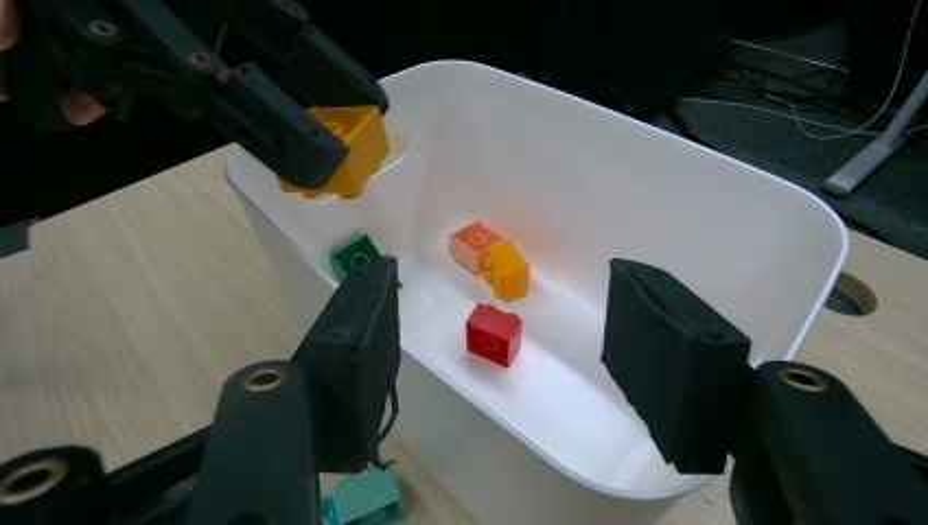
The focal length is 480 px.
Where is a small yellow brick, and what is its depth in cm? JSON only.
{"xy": [504, 267], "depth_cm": 33.8}
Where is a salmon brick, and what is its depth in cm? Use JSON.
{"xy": [476, 246], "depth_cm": 36.3}
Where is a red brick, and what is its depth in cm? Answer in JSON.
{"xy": [493, 333], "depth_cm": 29.8}
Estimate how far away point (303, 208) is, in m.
0.299
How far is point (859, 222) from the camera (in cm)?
136.4
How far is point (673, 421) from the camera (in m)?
0.077
